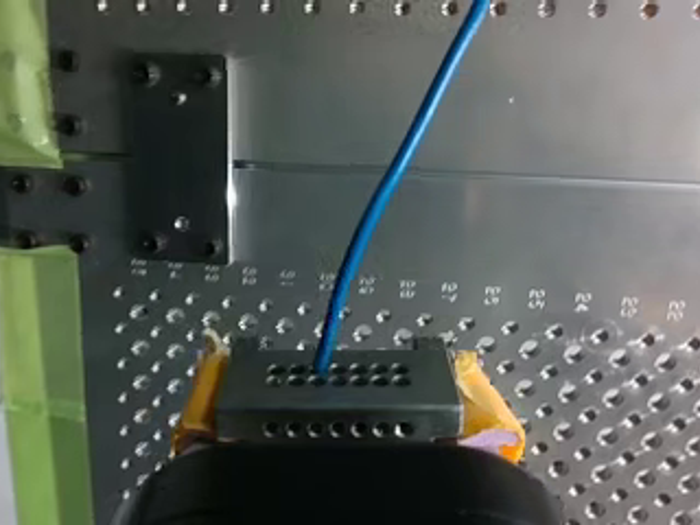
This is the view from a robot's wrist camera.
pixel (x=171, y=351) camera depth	34.7cm
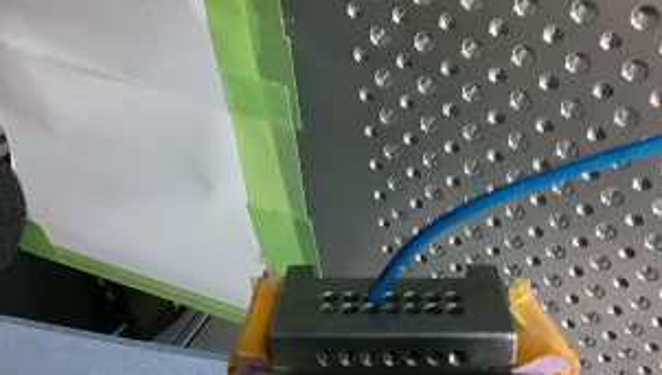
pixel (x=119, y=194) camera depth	47.6cm
